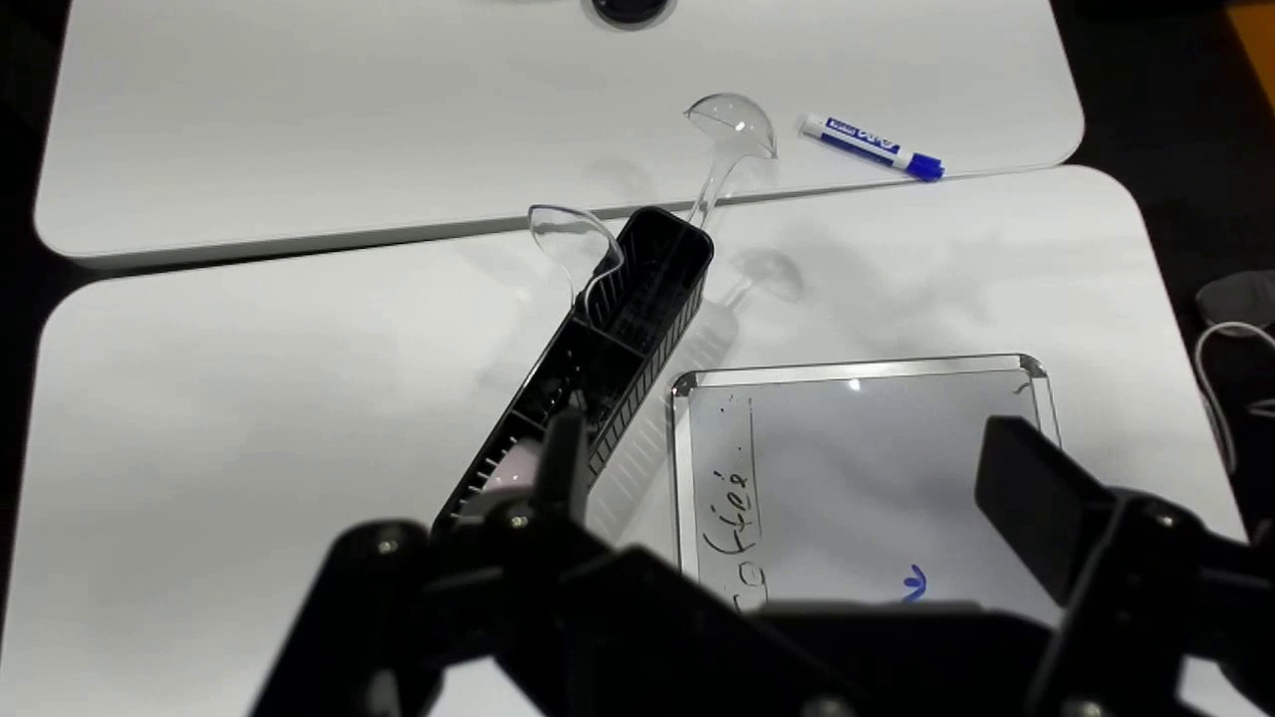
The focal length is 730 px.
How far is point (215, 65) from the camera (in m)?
0.676
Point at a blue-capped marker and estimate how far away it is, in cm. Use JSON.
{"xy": [830, 130], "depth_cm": 62.3}
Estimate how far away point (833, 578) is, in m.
0.519
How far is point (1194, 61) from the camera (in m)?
1.461
